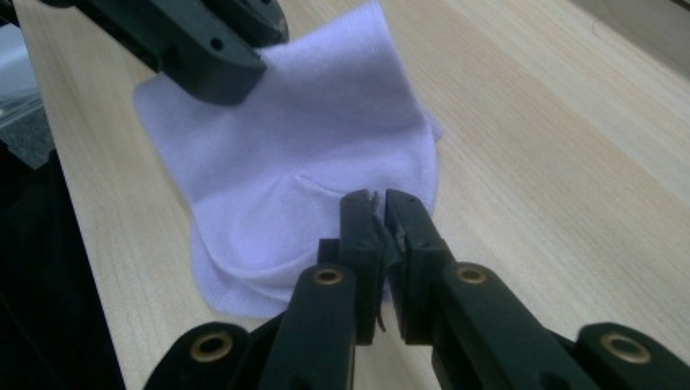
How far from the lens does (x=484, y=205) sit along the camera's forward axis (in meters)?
0.13

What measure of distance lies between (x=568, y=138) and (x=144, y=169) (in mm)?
170

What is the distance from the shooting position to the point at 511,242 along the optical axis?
0.12 m

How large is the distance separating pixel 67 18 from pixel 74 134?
0.08 metres

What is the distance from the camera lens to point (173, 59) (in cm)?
8.5

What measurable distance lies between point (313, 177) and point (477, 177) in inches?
2.53

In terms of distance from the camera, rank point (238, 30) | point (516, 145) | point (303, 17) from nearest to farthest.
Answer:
point (238, 30) → point (516, 145) → point (303, 17)

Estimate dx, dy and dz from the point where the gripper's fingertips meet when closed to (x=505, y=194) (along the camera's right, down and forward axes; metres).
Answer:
(0.050, -0.007, 0.016)

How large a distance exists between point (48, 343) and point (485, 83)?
0.874ft

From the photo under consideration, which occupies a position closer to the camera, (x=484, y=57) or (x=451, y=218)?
(x=451, y=218)

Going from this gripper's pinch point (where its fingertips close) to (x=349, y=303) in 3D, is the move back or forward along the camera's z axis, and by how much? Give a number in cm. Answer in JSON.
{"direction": "back", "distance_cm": 5.5}

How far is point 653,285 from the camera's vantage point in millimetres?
111

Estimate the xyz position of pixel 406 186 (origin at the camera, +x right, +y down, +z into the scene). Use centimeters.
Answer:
(1.8, -0.3, 10.3)

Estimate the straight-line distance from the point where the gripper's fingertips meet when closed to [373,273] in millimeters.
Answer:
44

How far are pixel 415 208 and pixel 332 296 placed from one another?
35 mm

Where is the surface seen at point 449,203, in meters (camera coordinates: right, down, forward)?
(0.038, 0.003, 0.129)

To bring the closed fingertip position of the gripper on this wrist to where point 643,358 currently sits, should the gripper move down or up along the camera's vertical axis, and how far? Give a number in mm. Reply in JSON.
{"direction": "down", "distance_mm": 16}

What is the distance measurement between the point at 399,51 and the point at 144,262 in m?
0.14

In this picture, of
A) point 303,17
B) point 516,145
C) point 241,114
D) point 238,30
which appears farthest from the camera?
point 303,17

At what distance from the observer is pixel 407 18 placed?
0.551 ft

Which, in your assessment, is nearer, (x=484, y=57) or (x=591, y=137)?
(x=591, y=137)

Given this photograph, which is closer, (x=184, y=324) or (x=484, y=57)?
(x=184, y=324)

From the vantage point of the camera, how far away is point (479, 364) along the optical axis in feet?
0.16

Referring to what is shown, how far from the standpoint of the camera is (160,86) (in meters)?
0.11

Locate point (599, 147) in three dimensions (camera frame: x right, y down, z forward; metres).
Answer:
(0.096, -0.018, 0.132)

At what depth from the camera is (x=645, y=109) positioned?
136 mm

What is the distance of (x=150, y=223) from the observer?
0.14 m
